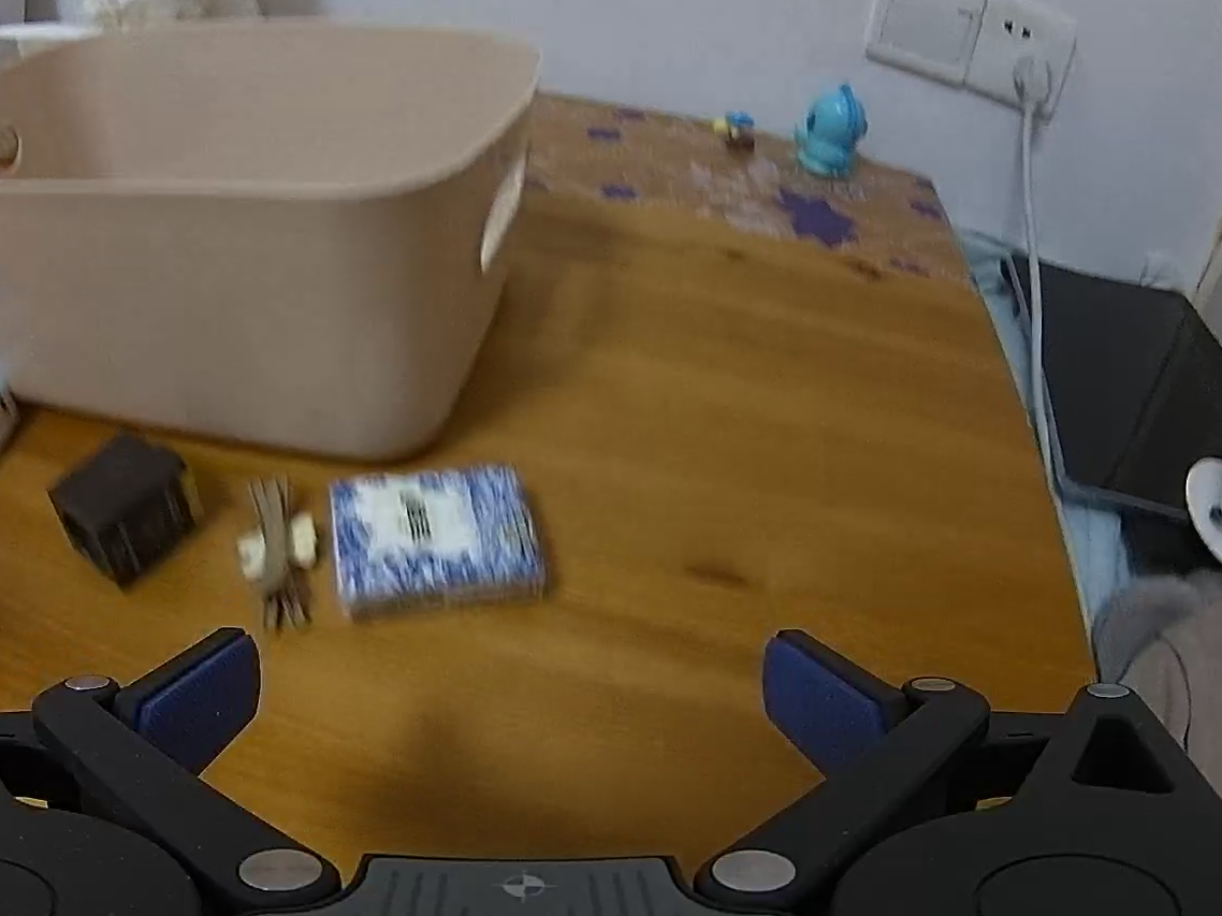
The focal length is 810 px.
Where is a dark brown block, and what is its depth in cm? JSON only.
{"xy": [126, 508], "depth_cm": 23.8}
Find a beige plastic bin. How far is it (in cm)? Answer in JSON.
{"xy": [184, 234], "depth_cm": 21.9}
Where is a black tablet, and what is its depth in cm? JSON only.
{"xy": [1149, 386], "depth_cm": 45.2}
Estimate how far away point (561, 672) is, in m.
0.24
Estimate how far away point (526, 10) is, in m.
0.58
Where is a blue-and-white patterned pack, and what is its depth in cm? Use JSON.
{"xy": [434, 537], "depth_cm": 25.0}
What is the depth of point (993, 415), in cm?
35.2
